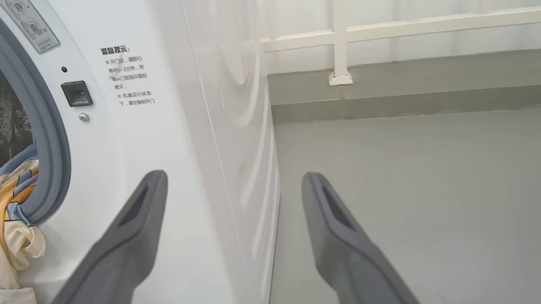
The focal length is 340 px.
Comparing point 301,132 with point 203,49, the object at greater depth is point 301,132.
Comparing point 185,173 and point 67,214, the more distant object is point 67,214.
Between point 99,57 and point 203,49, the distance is 3.5 in.
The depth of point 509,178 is 31.4 in.
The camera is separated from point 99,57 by 8.7 in.
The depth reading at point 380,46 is 44.9 in.
